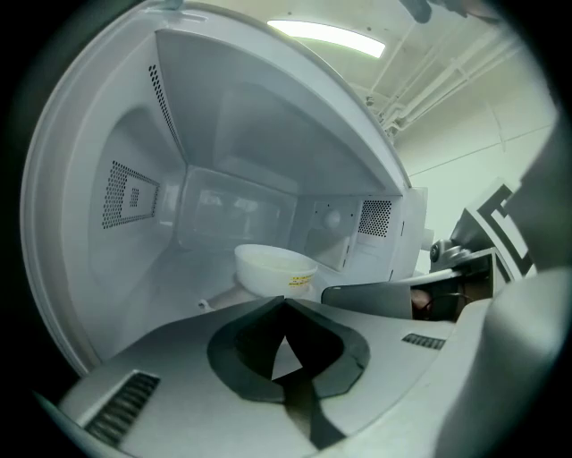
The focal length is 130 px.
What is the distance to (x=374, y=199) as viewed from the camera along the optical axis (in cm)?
18.7

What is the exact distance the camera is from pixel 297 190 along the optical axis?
0.30 meters

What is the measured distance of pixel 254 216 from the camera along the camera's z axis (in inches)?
12.56

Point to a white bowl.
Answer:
(275, 267)

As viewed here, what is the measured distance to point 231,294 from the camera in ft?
0.44

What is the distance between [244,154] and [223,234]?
0.623 feet

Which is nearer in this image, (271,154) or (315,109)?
(315,109)

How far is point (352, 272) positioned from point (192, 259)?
0.27 m

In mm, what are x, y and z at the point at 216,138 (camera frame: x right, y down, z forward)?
(-78, -104, 127)

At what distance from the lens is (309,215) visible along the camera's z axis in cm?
31.2

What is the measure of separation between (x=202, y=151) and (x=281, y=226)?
0.25 metres

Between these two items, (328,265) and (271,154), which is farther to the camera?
(328,265)

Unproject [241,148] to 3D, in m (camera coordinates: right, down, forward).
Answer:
(-0.055, -0.102, 0.152)

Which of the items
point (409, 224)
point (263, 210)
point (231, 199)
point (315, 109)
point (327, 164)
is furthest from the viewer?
point (263, 210)

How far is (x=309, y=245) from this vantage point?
0.972 ft

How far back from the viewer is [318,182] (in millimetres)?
220

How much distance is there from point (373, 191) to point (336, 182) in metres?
0.06

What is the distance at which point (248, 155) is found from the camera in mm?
169
